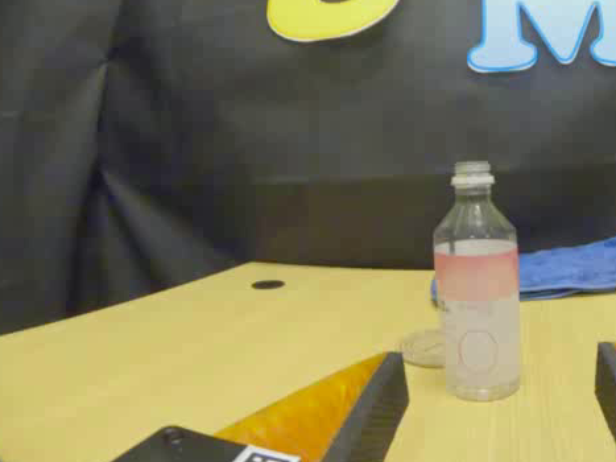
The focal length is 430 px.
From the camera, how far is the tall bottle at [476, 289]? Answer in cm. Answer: 28.4 centimeters
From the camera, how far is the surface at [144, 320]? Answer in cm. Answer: 59.5 centimeters
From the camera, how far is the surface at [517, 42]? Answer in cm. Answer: 59.2 centimeters
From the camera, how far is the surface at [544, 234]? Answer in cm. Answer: 64.2 centimeters
